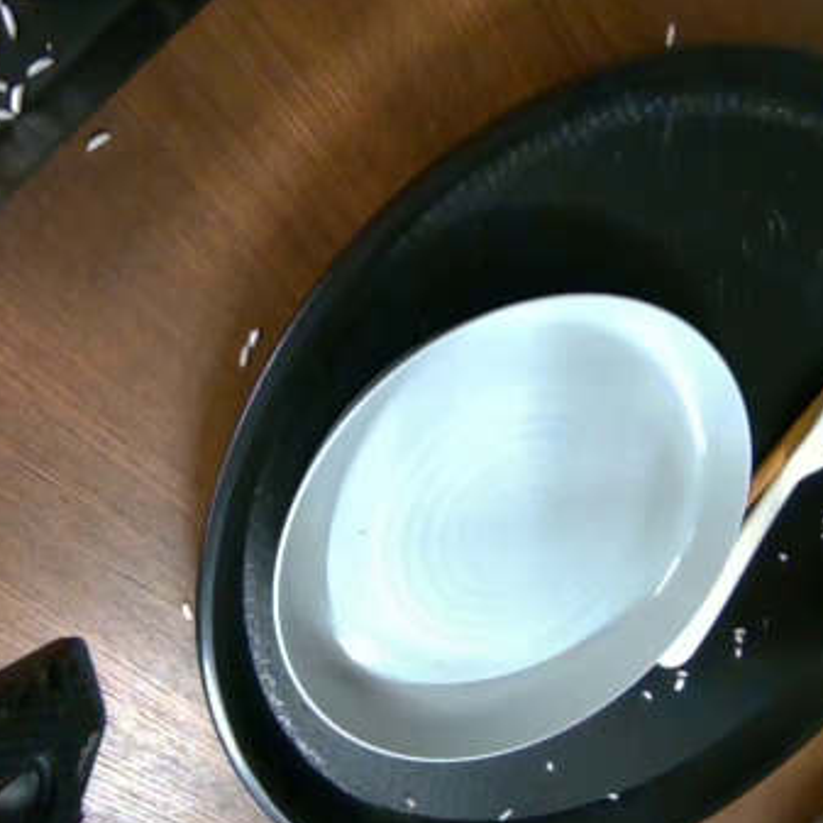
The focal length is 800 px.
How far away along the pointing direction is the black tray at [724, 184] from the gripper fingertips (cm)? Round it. 21
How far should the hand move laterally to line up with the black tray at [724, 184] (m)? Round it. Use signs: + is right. +0.08
